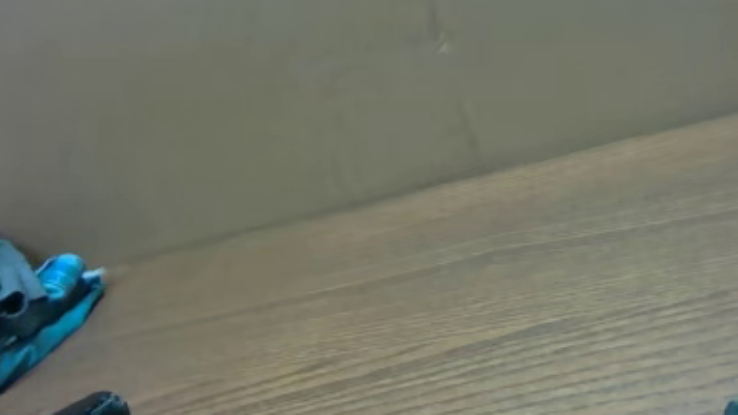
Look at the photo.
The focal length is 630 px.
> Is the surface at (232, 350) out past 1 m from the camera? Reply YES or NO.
NO
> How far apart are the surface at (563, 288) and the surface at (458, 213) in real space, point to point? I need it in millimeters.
179 mm
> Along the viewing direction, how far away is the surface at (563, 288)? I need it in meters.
0.428 m
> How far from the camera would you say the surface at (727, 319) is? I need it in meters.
0.344 m
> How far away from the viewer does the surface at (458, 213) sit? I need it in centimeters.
59.2 cm
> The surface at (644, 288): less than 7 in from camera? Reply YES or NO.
NO
